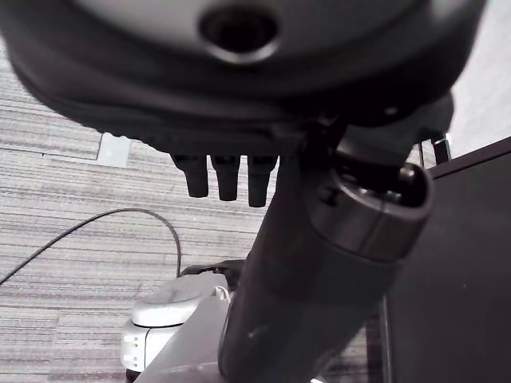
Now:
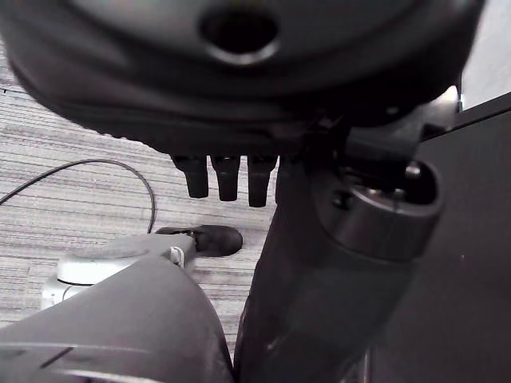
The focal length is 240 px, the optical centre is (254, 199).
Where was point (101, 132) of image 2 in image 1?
on the gripper
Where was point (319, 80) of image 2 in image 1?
on the gripper
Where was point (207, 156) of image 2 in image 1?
on the gripper
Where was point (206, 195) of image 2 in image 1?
on the gripper
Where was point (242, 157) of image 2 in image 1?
on the gripper
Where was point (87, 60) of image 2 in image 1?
on the gripper
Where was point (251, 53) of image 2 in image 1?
on the gripper
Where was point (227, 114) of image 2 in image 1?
on the gripper
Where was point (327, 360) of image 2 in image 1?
on the gripper
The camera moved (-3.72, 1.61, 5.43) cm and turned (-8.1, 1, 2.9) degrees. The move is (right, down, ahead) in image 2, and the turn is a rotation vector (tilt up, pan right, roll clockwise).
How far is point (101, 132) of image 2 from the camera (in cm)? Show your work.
Match in image 1: it moves with the camera, so can't triangulate
Depth ≈ 5.2 cm
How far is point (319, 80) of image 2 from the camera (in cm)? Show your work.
Match in image 1: it moves with the camera, so can't triangulate
Depth ≈ 4.9 cm
